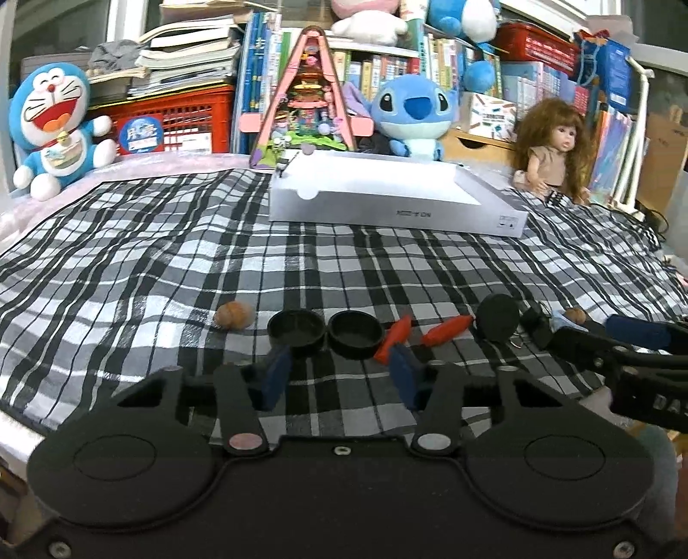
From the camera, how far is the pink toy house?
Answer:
about 45.5 centimeters
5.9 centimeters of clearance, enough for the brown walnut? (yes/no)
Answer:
yes
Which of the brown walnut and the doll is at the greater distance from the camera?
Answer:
the doll
